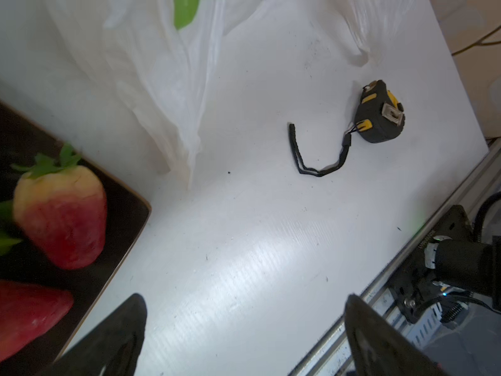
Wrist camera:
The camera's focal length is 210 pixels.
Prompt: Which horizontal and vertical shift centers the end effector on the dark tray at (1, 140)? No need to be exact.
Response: Left: 0.19 meters and up: 0.05 meters

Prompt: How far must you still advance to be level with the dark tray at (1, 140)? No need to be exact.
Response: 0.10 meters

